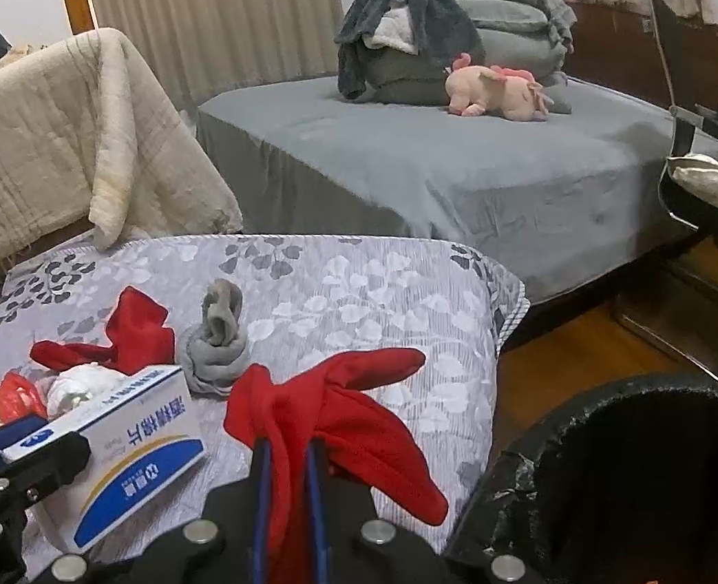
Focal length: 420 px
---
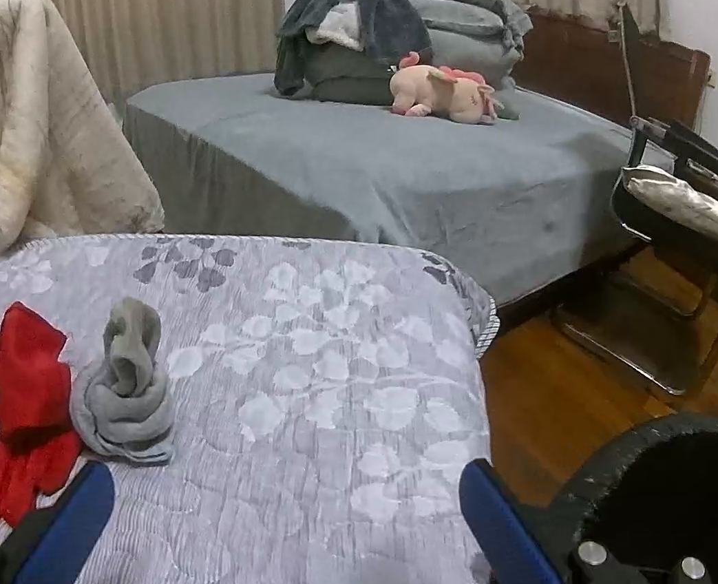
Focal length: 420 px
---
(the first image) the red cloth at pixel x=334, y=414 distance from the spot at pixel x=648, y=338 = 46.7 inches
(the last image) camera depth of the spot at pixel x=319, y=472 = 7.0 inches
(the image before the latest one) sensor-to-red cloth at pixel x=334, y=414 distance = 4.9 inches
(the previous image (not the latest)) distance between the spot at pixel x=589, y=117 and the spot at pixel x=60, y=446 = 60.2 inches
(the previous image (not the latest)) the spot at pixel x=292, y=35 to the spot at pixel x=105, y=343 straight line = 100.7 inches
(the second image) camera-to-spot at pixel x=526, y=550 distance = 2.8 inches
